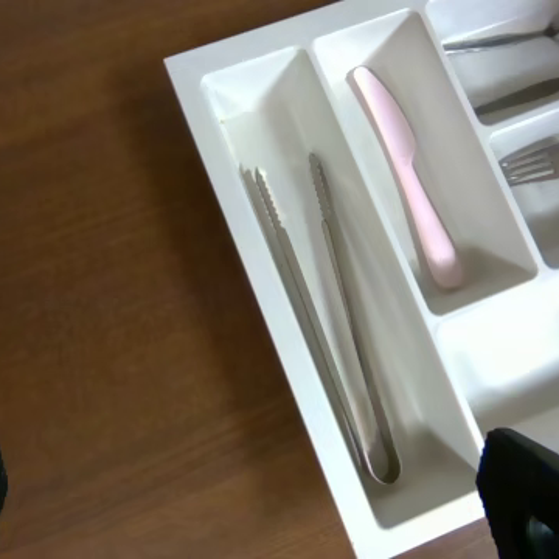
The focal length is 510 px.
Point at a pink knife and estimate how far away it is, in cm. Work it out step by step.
Pixel: (407, 171)
Opposite edges: (363, 66), (456, 286)
Span in pixels = √((456 - 363)² + (286 - 66)²) = 239 px
Physical span ≈ 17.5 cm
Distance = focal length × physical span / span in pixels = 510 × 17.5 / 239 = 37.3 cm
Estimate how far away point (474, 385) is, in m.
0.35
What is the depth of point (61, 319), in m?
0.35
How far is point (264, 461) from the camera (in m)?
0.34
